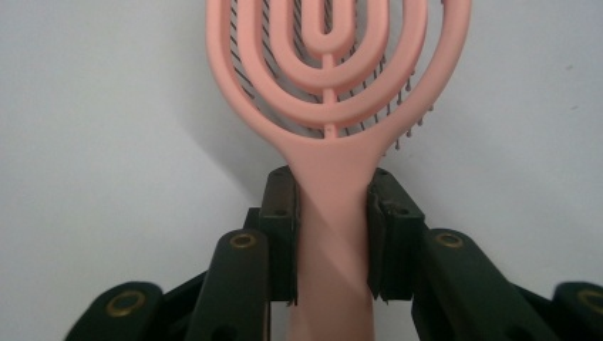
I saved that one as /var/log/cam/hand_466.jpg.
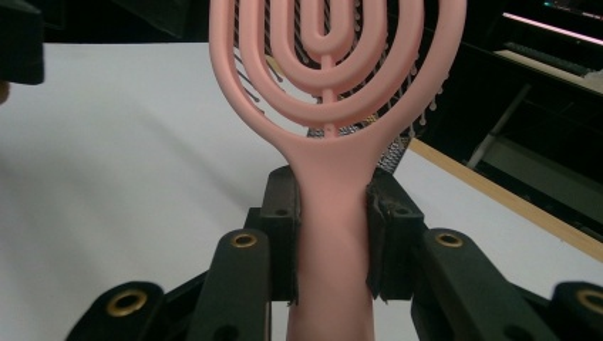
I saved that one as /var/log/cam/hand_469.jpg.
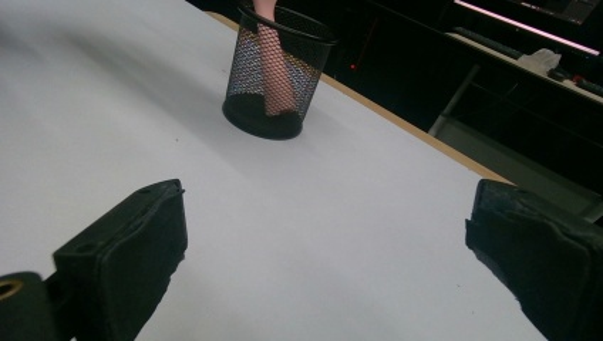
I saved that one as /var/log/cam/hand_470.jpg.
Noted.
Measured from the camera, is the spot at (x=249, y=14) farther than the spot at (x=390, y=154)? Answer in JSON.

{"estimate": false}

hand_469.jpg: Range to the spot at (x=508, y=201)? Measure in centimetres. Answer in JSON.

{"estimate_cm": 42.1}

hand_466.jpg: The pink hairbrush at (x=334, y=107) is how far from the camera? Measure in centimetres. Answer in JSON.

{"estimate_cm": 7.6}

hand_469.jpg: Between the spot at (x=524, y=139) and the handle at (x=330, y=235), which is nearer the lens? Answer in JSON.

{"estimate": "handle at (x=330, y=235)"}

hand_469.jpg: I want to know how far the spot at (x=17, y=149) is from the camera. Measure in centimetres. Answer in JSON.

{"estimate_cm": 23.8}

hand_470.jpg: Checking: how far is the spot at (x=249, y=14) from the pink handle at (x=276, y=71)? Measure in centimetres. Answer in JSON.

{"estimate_cm": 4.7}

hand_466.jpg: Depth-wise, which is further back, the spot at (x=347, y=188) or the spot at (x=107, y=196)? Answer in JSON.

{"estimate": "spot at (x=107, y=196)"}

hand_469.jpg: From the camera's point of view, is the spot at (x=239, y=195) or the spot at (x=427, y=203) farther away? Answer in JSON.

{"estimate": "spot at (x=427, y=203)"}

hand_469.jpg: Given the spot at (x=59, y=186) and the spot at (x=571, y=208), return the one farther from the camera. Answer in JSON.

{"estimate": "spot at (x=571, y=208)"}

